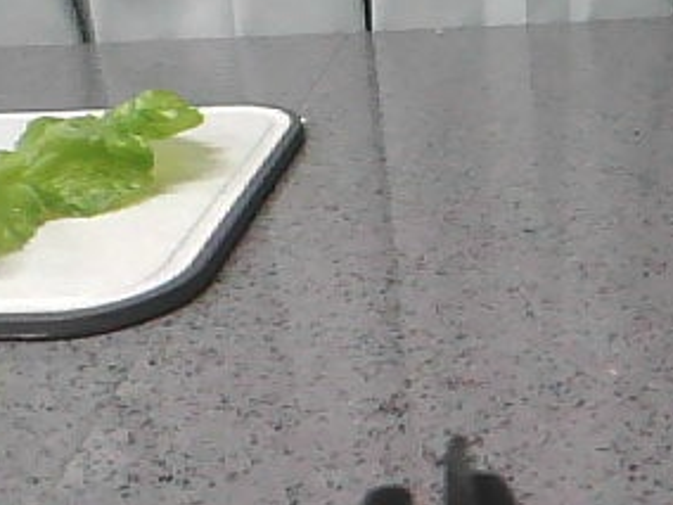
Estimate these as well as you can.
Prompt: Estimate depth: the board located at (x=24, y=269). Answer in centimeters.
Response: around 43.5 cm

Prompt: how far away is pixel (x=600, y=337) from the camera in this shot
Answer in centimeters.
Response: around 35.6 cm

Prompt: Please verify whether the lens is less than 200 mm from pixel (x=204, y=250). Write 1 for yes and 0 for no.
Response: 0

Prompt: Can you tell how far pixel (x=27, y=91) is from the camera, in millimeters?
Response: around 710 mm

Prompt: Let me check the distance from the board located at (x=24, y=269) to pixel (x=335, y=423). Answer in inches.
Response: around 6.4 in

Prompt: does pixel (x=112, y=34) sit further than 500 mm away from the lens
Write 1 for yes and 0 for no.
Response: 1

